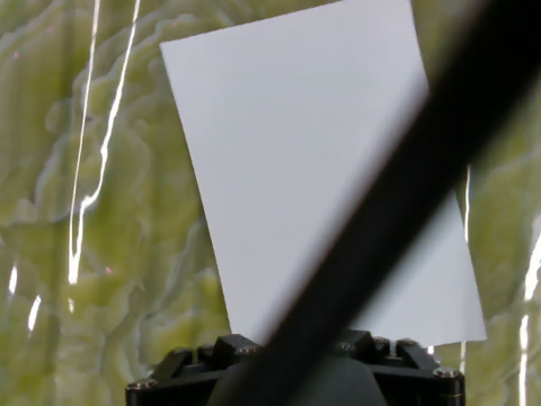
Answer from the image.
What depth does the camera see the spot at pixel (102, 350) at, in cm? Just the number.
44.6
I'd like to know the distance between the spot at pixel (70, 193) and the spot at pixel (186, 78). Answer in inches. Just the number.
5.5
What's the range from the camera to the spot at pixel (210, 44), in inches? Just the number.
17.3
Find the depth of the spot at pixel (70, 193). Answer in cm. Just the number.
44.5
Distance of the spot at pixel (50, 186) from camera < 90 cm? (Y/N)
Y
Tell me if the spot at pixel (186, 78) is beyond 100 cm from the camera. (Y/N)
N
